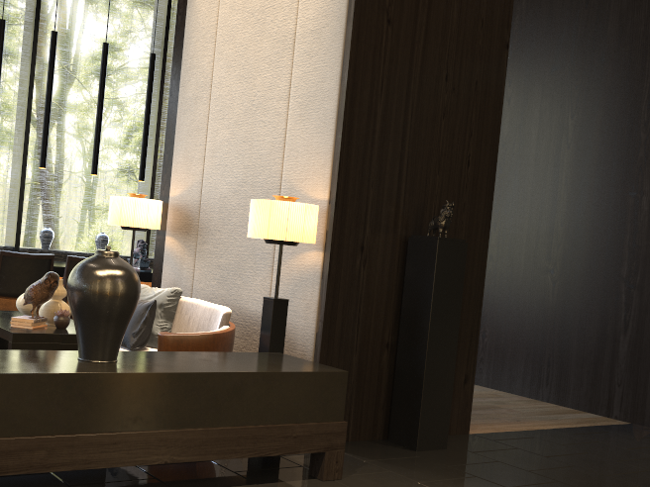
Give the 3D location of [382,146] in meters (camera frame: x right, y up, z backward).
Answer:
(0.33, 0.55, -5.02)

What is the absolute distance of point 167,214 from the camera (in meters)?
6.44

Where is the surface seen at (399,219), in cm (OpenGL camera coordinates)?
(43, 14, -513)

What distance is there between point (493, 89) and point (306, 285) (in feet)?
5.74

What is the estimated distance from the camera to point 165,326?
5570 mm

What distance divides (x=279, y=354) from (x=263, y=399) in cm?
66

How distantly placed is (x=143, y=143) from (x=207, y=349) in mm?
4301

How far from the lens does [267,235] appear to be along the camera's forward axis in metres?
4.61

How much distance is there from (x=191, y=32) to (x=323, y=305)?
8.48 ft

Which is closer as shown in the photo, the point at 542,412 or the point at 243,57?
the point at 243,57

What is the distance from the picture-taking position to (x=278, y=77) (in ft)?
17.8

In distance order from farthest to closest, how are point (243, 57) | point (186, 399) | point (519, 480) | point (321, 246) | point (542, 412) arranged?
point (542, 412)
point (243, 57)
point (321, 246)
point (519, 480)
point (186, 399)

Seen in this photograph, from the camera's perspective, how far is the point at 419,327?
16.3 ft

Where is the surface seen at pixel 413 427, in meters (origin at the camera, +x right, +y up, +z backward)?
(0.50, -1.04, -4.95)

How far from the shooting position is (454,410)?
550cm

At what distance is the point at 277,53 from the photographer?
5442mm

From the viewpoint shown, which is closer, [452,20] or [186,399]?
[186,399]

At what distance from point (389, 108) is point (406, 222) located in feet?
2.19

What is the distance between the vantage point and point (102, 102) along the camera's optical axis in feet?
27.3

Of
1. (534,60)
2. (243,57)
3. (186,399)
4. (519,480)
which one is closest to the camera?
(186,399)

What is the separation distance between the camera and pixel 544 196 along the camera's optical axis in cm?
751

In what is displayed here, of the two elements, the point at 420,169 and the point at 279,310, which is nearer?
the point at 279,310

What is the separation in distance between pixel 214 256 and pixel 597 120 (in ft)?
11.1
